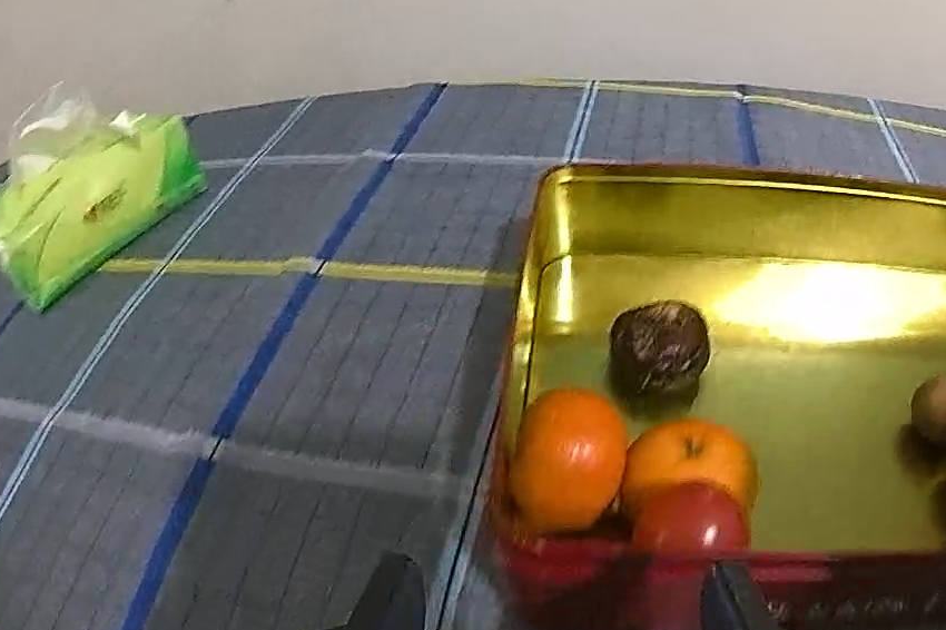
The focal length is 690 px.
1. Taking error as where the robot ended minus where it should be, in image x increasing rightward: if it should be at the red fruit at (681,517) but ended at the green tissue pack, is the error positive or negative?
negative
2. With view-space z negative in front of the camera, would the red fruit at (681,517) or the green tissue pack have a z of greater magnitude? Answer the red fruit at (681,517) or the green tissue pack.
the green tissue pack
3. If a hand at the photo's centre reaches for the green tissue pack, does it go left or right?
left
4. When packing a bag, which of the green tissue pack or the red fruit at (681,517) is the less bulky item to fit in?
the red fruit
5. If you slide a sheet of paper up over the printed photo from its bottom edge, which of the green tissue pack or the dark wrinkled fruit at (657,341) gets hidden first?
the dark wrinkled fruit
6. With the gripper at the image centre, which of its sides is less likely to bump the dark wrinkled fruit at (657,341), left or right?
left
